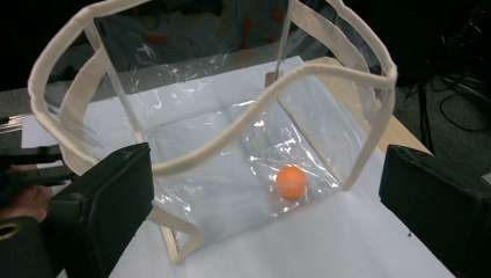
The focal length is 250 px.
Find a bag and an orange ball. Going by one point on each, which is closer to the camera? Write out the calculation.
Bag: pixel (246, 83), depth ~ 46.1 cm
Orange ball: pixel (291, 177), depth ~ 31.9 cm
Depths: 31.9 < 46.1
Answer: orange ball
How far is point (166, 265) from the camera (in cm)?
28.1
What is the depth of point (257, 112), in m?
0.17
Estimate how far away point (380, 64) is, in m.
0.20
